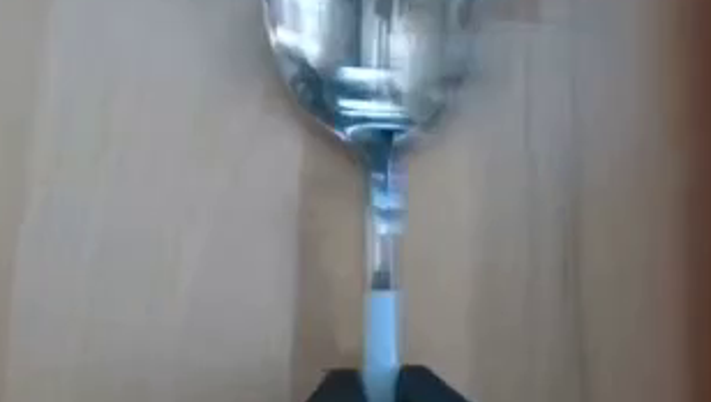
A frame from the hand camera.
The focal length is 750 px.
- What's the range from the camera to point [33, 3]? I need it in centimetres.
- approx. 13.0 cm
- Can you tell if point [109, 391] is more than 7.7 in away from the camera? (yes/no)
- no
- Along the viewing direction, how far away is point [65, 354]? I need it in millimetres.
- approx. 114 mm
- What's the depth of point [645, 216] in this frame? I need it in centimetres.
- approx. 12.0 cm
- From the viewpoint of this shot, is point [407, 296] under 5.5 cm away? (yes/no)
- no
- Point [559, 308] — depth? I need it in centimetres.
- approx. 11.7 cm
